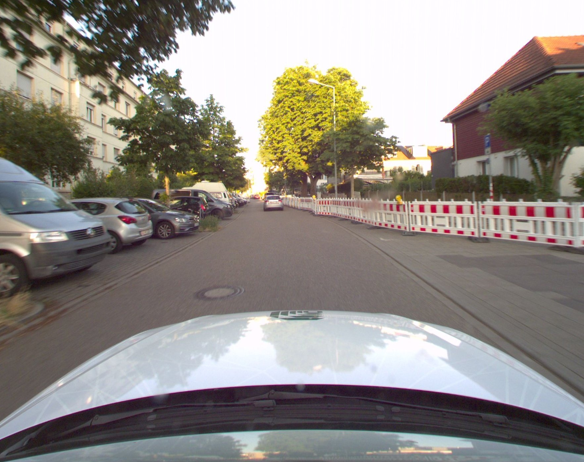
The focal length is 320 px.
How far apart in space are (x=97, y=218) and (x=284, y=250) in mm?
4110

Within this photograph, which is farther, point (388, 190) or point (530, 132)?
point (388, 190)

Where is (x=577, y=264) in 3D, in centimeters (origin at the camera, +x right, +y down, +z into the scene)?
(529, 59, 607)

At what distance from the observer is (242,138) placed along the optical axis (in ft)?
87.4

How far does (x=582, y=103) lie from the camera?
32.4 feet

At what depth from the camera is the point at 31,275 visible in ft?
17.1

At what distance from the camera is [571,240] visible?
23.9 ft

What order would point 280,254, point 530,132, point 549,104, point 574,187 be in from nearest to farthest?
point 280,254 < point 549,104 < point 530,132 < point 574,187

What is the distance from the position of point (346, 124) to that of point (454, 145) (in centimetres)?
764

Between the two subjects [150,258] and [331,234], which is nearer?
[150,258]

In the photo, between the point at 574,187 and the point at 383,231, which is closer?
the point at 383,231

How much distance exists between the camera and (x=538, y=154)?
11.5 meters

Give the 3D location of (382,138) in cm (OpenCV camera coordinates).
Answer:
(532, -535, 1829)

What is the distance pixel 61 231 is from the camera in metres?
5.47

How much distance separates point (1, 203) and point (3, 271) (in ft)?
3.51

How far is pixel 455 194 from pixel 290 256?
14.5m

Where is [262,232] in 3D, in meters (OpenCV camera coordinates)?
(-1.07, 0.03, 11.91)

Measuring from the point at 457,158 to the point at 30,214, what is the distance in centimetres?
2207

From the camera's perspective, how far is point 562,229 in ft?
35.5

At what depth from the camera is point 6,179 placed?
225 inches

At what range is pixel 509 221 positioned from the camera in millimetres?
13005

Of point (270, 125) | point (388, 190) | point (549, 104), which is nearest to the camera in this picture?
point (549, 104)

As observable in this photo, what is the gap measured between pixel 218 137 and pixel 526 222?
21.5 metres
